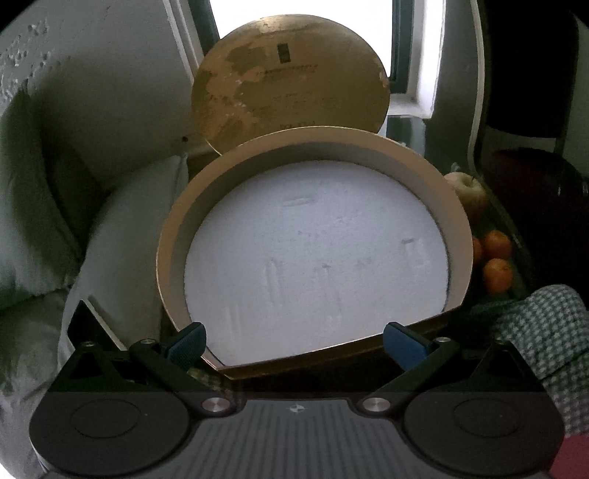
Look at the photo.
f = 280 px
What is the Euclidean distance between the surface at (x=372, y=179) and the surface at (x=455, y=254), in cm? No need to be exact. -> Roughly 17 cm.
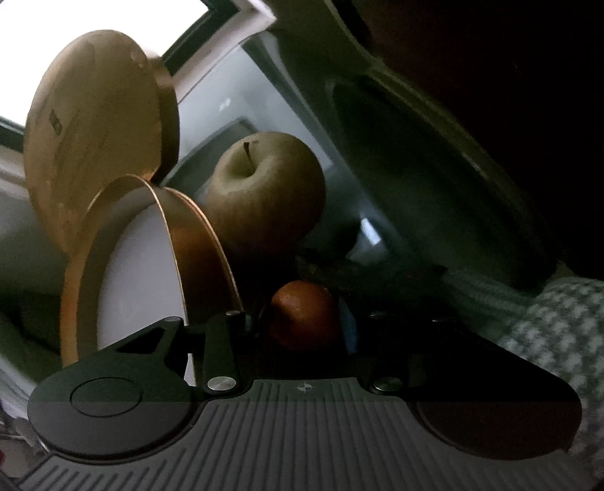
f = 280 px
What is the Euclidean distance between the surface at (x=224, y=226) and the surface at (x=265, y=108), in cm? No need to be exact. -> Roughly 18 cm.
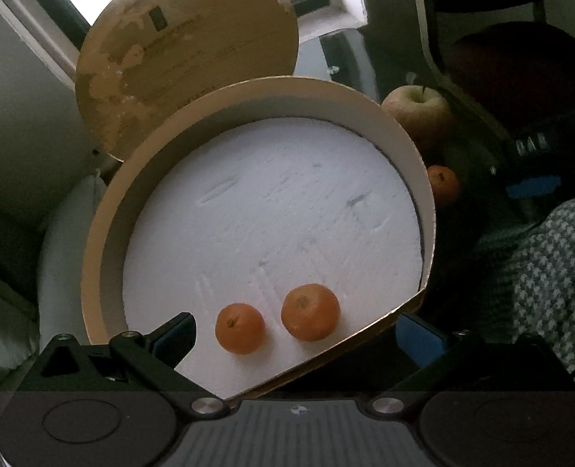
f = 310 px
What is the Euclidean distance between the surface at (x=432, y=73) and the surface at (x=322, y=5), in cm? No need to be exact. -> Roughly 30 cm.
